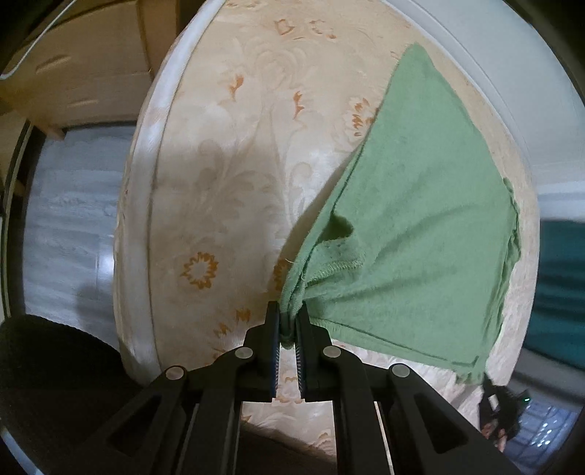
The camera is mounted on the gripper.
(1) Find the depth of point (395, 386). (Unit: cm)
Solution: About 6 cm
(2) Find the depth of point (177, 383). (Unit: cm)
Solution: About 6 cm
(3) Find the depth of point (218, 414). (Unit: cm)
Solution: About 5 cm
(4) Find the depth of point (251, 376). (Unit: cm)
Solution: About 7 cm
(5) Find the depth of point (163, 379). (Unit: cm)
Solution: About 6 cm
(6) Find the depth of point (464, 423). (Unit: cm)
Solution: About 5 cm
